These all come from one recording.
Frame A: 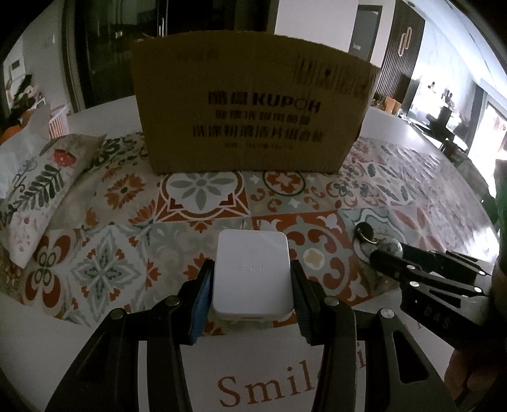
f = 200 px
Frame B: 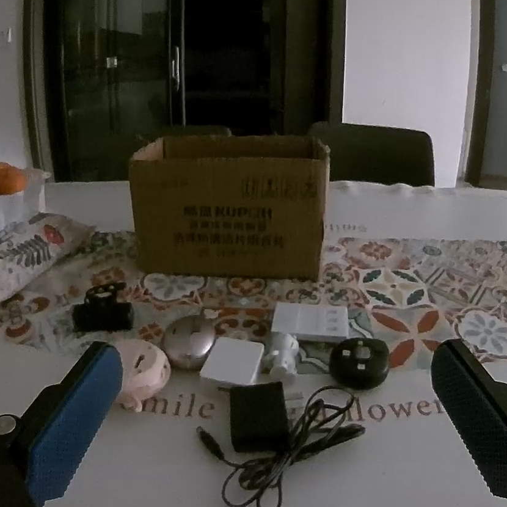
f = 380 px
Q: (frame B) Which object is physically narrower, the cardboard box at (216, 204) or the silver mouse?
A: The silver mouse
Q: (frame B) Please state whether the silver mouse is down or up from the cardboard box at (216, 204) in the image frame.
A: Down
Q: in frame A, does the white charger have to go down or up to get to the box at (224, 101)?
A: Up
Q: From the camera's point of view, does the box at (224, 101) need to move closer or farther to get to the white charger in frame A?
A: Closer
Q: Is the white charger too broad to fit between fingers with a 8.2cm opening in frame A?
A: No
